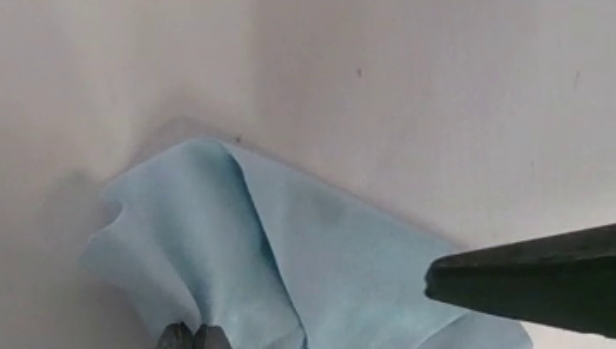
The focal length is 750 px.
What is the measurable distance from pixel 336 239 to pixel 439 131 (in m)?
0.05

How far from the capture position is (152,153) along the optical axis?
5.76 inches

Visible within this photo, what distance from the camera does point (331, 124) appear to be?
0.573ft

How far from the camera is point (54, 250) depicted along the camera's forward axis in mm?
133

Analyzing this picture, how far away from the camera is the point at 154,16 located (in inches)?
5.81

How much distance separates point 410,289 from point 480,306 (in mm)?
27

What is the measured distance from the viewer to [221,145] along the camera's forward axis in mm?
152

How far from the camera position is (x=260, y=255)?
15.6 centimetres

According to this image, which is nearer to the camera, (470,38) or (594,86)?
(470,38)

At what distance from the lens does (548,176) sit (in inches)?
8.85

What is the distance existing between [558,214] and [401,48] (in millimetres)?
76

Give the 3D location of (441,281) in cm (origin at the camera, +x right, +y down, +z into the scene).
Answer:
(2.6, 2.1, 15.1)

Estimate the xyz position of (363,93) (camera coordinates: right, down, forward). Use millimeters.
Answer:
(12, -19, 181)

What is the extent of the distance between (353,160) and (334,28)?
3.0 cm

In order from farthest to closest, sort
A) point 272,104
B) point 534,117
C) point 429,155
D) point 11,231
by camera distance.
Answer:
point 534,117
point 429,155
point 272,104
point 11,231

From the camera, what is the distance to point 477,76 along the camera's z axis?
20.6 centimetres

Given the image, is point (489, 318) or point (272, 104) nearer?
point (272, 104)

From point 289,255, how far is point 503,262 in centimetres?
4.3

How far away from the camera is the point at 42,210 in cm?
13.2

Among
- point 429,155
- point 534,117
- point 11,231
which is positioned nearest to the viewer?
point 11,231

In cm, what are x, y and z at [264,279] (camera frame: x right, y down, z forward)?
(-0.9, 2.2, 15.6)

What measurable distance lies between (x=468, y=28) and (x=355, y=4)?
3.9 cm

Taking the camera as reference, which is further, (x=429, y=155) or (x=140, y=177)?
(x=429, y=155)
